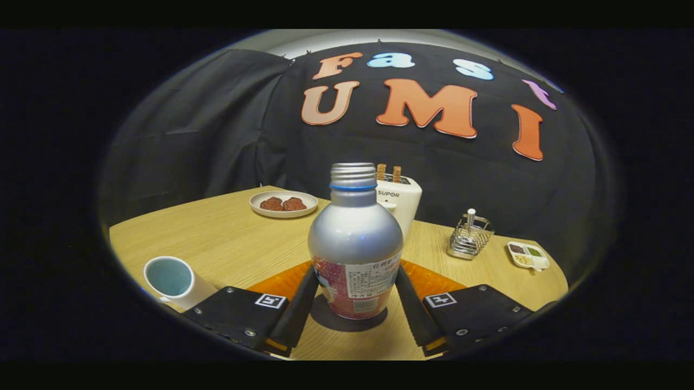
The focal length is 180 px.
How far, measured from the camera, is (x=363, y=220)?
0.333 ft

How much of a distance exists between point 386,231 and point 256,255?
263 millimetres

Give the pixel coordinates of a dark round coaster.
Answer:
[347,321]

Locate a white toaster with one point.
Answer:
(400, 199)

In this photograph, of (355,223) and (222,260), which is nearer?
(355,223)

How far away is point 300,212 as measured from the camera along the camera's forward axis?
1.430 ft

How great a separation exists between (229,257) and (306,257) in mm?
141

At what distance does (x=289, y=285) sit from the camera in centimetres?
10.3

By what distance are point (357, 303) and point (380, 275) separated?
3.8cm

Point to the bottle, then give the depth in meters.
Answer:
(355, 244), 0.096 meters

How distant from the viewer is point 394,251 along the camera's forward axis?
0.104 m

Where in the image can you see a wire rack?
[469, 236]

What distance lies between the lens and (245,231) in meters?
0.333

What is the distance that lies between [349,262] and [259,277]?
201 mm

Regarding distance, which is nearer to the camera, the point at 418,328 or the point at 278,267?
the point at 418,328

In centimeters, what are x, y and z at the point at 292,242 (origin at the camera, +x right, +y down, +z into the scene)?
(-11.8, 9.1, 32.7)

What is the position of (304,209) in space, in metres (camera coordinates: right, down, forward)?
(-0.124, 0.023, 0.445)

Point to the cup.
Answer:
(169, 279)

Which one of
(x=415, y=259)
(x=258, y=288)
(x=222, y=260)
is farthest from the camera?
(x=415, y=259)

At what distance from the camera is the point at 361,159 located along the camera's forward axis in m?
0.671

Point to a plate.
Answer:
(283, 203)

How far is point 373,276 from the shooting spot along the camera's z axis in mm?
103

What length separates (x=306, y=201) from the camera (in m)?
0.548
